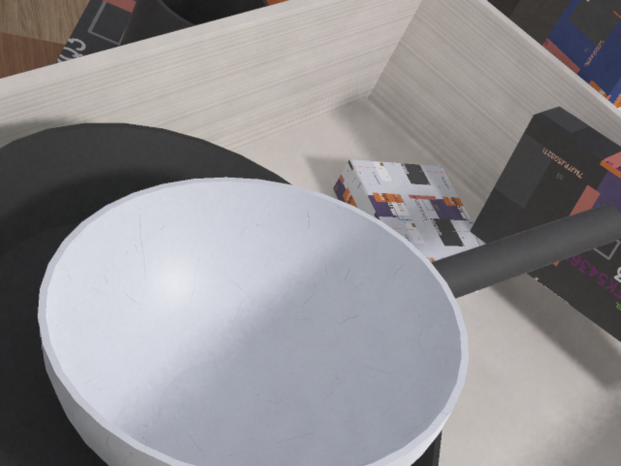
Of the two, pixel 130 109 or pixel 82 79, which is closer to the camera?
pixel 82 79

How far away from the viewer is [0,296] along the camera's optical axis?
1.739 ft

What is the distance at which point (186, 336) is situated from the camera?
1.828 ft

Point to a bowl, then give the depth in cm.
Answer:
(248, 331), 56.6 cm

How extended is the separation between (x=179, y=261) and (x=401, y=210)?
239 millimetres

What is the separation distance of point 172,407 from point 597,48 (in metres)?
0.40

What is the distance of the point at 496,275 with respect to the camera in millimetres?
635

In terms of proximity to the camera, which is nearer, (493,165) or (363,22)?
(363,22)

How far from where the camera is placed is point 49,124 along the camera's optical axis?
599mm

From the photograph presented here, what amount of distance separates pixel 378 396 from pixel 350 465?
0.126 ft

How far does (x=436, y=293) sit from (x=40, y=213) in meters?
0.19

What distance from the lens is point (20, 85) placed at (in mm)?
559

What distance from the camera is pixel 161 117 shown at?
0.68 metres

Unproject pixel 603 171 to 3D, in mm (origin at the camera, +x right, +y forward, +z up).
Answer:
(173, 717, 36)

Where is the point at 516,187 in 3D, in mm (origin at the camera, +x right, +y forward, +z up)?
(128, 752, 28)

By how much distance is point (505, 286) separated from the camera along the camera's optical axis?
31.46 inches

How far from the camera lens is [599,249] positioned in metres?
0.73

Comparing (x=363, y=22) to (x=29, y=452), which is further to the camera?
(x=363, y=22)
